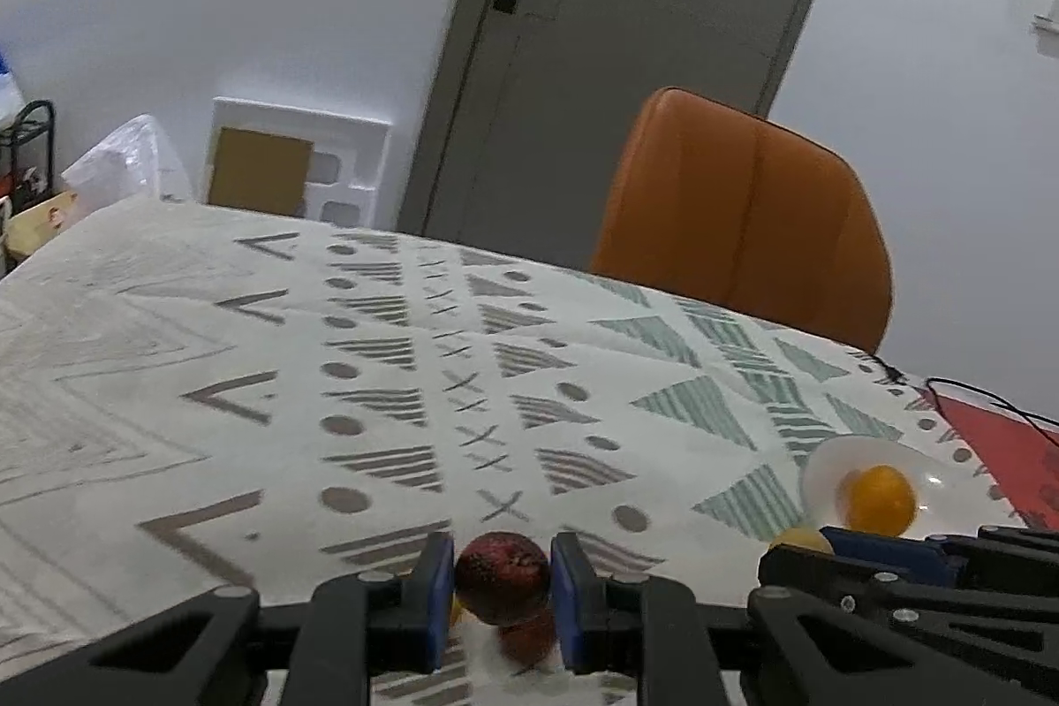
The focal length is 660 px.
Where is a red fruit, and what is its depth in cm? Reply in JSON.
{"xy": [500, 573], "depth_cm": 14.0}
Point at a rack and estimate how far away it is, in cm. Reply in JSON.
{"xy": [34, 123], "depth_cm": 126.2}
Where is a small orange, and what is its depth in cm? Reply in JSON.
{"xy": [882, 502], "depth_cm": 30.2}
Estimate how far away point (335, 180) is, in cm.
155.9
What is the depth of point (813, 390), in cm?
45.4
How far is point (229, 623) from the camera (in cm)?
8.4
